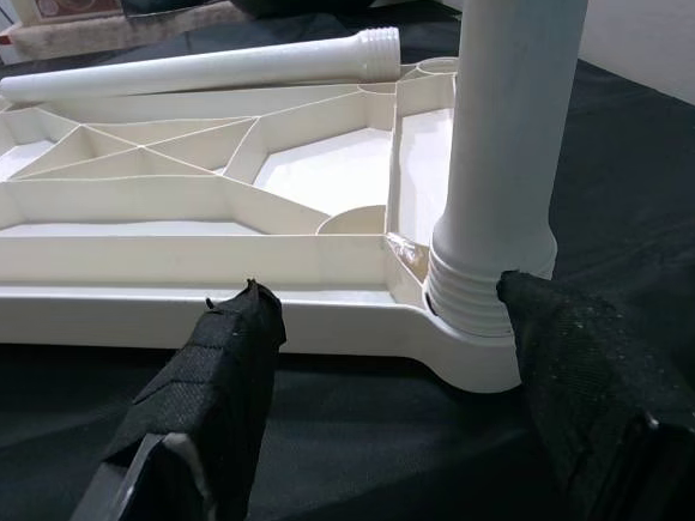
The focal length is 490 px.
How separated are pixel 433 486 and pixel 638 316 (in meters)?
0.13

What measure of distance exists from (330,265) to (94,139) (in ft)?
0.91

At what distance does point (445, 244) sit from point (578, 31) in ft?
0.25

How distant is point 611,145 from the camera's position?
0.36 metres

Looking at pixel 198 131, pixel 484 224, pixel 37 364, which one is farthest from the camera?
pixel 198 131

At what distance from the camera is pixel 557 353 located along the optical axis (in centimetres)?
8.0

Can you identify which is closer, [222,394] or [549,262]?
[222,394]

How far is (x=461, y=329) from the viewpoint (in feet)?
0.60

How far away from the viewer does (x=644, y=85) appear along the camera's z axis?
0.45 metres

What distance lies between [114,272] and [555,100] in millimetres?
229

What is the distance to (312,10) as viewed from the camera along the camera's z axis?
0.78m

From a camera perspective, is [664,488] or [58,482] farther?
[58,482]

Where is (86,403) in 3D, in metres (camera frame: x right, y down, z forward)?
(-0.115, 0.063, 0.220)

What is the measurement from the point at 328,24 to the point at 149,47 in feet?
0.91

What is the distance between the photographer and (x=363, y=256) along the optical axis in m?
0.24

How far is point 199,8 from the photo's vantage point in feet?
3.25

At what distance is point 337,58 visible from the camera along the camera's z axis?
42.1 centimetres

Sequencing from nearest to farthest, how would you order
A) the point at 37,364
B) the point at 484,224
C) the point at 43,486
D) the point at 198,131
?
the point at 484,224 → the point at 43,486 → the point at 37,364 → the point at 198,131

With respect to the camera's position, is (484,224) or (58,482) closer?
(484,224)

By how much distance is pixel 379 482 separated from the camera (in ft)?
0.59

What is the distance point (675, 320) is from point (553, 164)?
12.9 cm

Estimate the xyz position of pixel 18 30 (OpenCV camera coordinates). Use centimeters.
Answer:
(-64.1, -45.0, 96.4)

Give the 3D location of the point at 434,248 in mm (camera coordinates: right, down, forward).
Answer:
(32, -4, 177)
